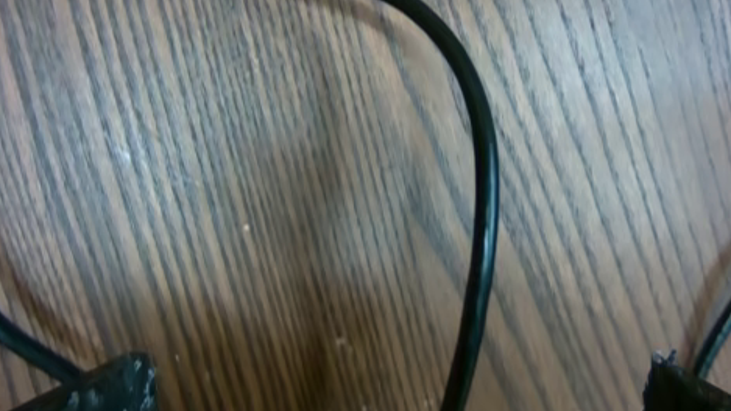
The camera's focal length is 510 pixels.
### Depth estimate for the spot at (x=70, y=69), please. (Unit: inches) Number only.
5.3

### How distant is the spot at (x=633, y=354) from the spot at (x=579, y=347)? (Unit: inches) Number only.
0.8

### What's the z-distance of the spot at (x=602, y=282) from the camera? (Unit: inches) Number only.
6.4

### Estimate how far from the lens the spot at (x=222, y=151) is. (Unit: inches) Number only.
5.6

